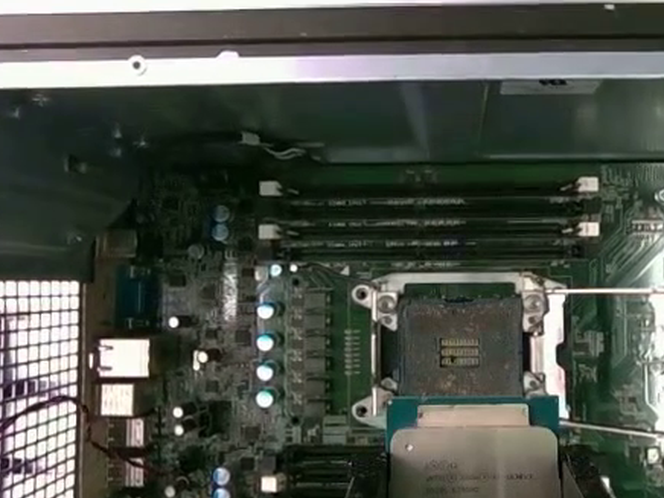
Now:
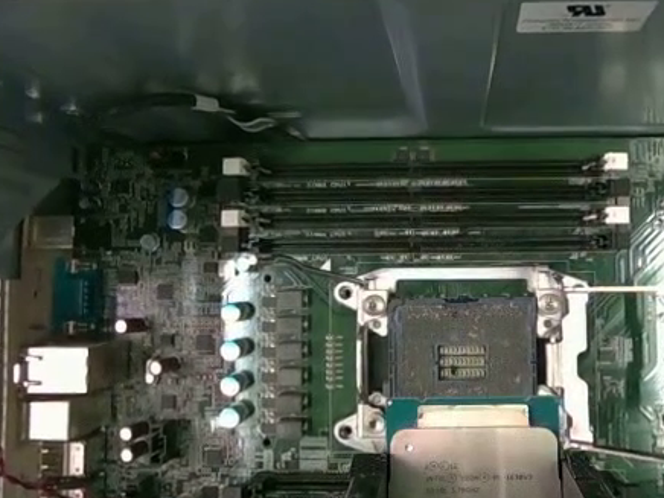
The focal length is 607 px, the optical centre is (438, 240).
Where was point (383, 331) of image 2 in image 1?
[393, 326]
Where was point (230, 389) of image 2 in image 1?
[265, 374]
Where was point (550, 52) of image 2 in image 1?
[527, 106]
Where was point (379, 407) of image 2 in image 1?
[391, 390]
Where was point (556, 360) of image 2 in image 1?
[539, 350]
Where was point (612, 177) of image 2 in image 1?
[586, 197]
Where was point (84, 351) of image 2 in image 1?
[146, 342]
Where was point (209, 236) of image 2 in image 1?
[246, 246]
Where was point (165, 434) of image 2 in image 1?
[210, 413]
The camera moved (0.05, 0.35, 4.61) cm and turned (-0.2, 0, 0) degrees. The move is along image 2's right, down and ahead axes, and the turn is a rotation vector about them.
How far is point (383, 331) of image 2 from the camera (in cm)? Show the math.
In image 1: (393, 326)
Lens distortion: small
With the camera's turn undone = (393, 326) rotated by (0.2, 0, 0) degrees = (393, 324)
Shift in x = 393 - 383 = 10 px
Pixels from centre = 393 - 438 = -45 px
Depth = (focal length · move right - pixels from centre · move ahead) / shift = (607 · 0.05 - (-45) · 4.61) / 10 = (30.35 - (-207.45)) / 10 = 237.8 / 10 = 23.8 cm
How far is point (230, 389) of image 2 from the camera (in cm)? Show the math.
In image 1: (265, 374)
Lens distortion: small
With the camera's turn undone = (265, 374) rotated by (0.2, 0, 0) degrees = (265, 372)
Shift in x = 265 - 230 = 35 px
Pixels from centre = 265 - 438 = -173 px
Depth = (focal length · move right - pixels from centre · move ahead) / shift = (607 · 0.05 - (-173) · 4.61) / 35 = (30.35 - (-797.53)) / 35 = 827.88 / 35 = 23.7 cm
